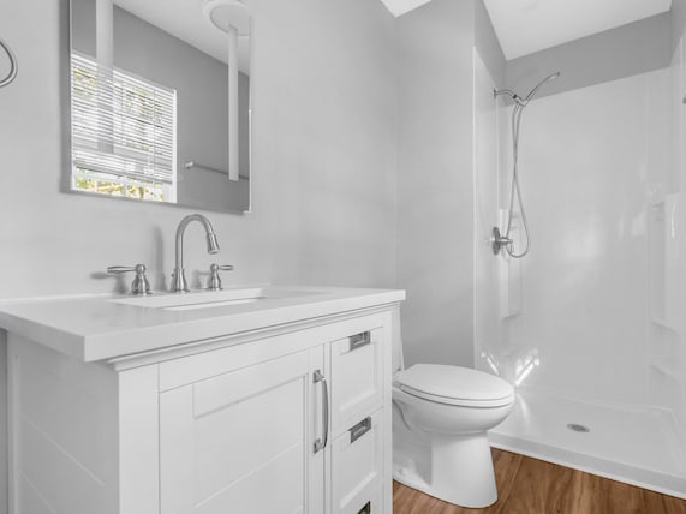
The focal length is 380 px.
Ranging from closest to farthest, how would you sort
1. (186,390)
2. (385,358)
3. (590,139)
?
(186,390) → (385,358) → (590,139)

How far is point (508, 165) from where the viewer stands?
2.74m

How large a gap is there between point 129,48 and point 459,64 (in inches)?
65.9

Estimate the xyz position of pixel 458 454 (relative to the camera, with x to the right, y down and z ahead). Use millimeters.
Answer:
(469, 803, 1551)

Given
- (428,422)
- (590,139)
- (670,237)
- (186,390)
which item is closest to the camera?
(186,390)

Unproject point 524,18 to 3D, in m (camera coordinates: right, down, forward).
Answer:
(1.11, -1.46, 2.33)

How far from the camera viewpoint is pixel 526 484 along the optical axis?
5.38 feet

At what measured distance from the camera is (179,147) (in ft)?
3.86

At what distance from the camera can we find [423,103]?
223cm

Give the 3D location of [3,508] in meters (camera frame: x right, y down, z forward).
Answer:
(-0.76, 0.56, 0.86)

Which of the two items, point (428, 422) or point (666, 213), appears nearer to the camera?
point (428, 422)

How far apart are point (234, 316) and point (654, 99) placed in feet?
9.40

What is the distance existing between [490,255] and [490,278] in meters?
0.14

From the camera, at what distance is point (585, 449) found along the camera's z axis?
1796mm

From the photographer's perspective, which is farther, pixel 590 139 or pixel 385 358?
pixel 590 139

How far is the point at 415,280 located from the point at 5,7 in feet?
6.39

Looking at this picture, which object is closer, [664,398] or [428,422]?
[428,422]

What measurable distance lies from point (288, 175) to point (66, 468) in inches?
45.9

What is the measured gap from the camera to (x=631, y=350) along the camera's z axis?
2.40 m

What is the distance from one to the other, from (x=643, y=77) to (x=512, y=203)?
1057 millimetres

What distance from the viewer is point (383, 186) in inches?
87.2

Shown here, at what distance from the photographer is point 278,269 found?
1.50 meters

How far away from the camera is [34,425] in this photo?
2.53 feet
